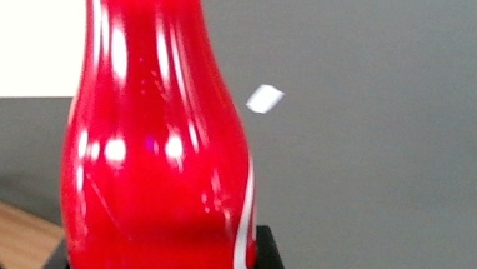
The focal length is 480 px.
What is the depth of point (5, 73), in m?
0.486
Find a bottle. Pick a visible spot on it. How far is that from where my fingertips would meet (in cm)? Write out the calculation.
Where the fingertips would meet: at (164, 249), depth ≈ 15.5 cm
Bottle: at (159, 185), depth ≈ 10.9 cm
Ahead = object depth − fingertip depth = 10.9 − 15.5 = -4.6 cm
Right of the fingertips ≈ 0.2 cm
Down from the fingertips ≈ -3.0 cm
Straight-line distance = √(ahead² + right² + down²) = √((-4.6)² + 0.2² + (-3.0)²) = 5.5 cm
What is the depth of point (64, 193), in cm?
12.0
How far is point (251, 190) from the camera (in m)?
0.122
